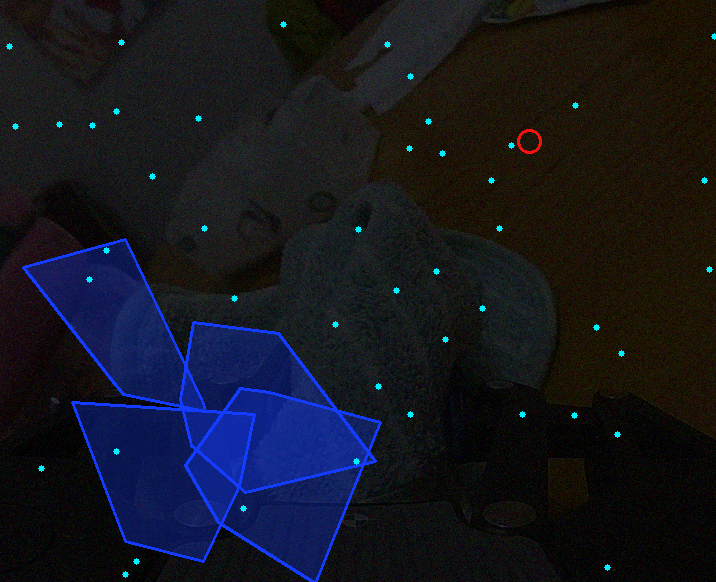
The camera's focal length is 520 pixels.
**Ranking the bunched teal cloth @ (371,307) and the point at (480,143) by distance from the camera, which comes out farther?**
the point at (480,143)

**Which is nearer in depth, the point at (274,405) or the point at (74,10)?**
the point at (274,405)

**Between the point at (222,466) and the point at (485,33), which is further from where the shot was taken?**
the point at (485,33)

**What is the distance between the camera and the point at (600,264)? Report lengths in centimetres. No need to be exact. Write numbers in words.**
seventeen centimetres

